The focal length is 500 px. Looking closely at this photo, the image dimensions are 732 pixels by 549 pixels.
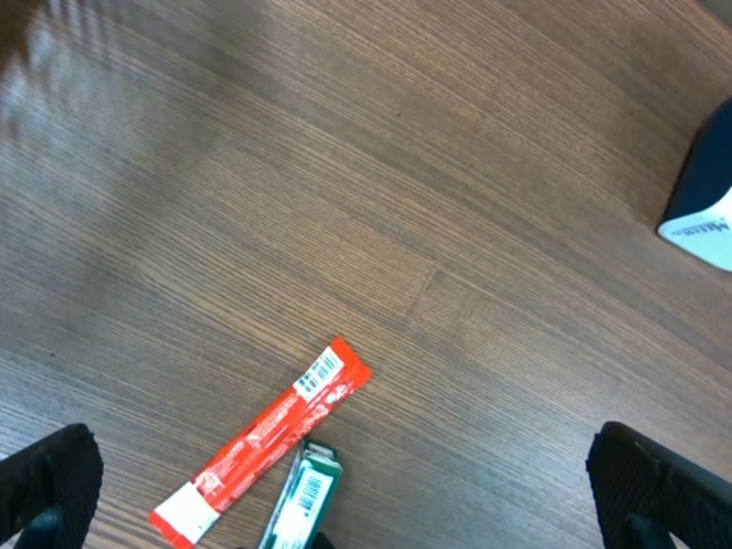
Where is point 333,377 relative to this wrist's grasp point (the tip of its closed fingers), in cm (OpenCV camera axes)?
(-1.7, 3.1, 21.9)

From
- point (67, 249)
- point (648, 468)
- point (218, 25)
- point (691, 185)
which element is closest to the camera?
point (648, 468)

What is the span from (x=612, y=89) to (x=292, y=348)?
0.986ft

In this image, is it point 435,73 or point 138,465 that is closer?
point 138,465

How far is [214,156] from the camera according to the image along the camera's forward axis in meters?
0.30

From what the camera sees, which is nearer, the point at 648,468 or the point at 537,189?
the point at 648,468

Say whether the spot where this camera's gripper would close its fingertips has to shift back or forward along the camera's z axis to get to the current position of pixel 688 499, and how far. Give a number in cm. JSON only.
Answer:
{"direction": "back", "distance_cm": 2.4}

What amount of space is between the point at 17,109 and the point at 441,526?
0.37m

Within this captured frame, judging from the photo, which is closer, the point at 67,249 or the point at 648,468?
the point at 648,468

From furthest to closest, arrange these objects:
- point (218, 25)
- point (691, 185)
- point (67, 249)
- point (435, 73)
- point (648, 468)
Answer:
point (691, 185), point (435, 73), point (218, 25), point (67, 249), point (648, 468)

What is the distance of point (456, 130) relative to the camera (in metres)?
0.34

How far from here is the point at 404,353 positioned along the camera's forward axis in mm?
331

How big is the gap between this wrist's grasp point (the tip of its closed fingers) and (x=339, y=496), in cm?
25.2

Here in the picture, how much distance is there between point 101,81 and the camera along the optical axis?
0.931 feet

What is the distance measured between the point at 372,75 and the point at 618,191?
0.20m

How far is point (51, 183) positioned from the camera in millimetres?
277

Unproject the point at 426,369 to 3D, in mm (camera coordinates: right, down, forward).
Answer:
(40, 64, 335)

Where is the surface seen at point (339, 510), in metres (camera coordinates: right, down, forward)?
(-0.018, 0.154, 0.321)

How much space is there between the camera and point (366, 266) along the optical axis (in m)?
0.33

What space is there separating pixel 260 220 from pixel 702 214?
293 millimetres

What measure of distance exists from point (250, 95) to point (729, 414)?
43.5 cm

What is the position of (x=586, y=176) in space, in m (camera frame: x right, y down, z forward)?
(0.161, -0.072, 0.367)

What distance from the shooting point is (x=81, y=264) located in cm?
28.1

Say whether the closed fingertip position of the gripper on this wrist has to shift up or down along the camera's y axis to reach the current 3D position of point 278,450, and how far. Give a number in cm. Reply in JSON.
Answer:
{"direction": "down", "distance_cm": 7.5}

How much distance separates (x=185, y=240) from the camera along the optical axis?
29.6cm

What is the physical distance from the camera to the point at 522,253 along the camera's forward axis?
35.4 centimetres

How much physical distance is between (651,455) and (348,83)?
0.958 feet
